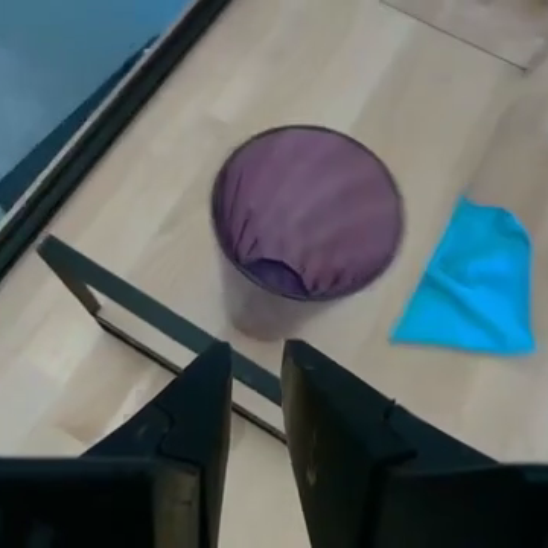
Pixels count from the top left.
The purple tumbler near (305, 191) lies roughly eighteen centimetres from the fingertips.
